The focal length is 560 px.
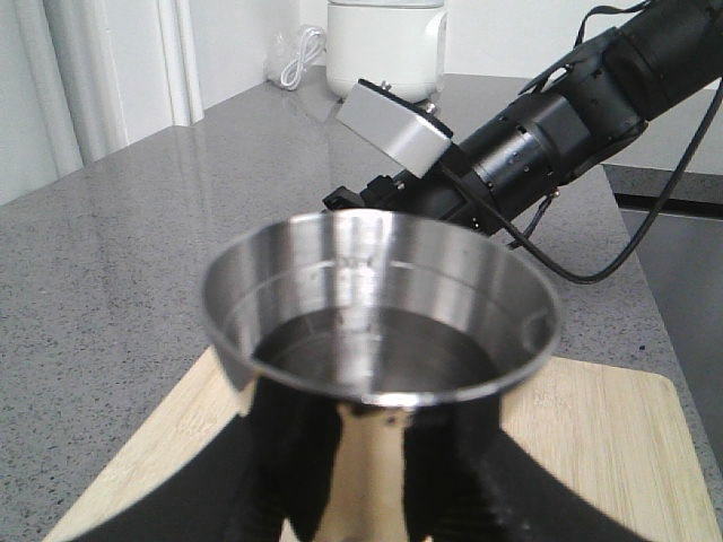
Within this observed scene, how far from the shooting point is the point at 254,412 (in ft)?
0.228

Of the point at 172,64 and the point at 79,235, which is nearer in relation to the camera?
the point at 79,235

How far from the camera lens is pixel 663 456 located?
11.05 inches

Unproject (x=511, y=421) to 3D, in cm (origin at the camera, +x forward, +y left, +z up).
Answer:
(30.0, -8.0, -9.3)

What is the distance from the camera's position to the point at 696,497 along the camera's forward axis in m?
0.259

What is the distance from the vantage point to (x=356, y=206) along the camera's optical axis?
1.180ft

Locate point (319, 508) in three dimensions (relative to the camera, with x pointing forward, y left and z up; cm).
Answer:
(7.6, 0.6, -3.5)

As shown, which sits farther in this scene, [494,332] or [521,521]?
[494,332]

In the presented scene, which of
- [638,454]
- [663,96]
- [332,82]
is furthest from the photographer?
[332,82]

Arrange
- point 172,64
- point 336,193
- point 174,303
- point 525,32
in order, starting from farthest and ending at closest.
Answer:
point 525,32 → point 172,64 → point 174,303 → point 336,193

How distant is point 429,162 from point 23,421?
269mm

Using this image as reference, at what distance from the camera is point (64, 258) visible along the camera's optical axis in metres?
0.490

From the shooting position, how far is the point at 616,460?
0.278 meters

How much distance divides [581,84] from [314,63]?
42.25 inches

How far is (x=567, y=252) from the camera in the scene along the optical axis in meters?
0.518

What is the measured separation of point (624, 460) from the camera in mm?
278

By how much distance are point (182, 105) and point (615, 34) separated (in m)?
0.700

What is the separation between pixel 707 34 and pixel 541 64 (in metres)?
1.014

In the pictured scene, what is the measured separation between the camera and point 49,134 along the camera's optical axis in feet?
2.114

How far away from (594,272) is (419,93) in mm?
587

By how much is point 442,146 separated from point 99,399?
0.816 ft

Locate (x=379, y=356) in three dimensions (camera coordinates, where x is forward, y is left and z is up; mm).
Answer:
(110, -3, -21)

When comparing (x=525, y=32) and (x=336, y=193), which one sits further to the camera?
(x=525, y=32)
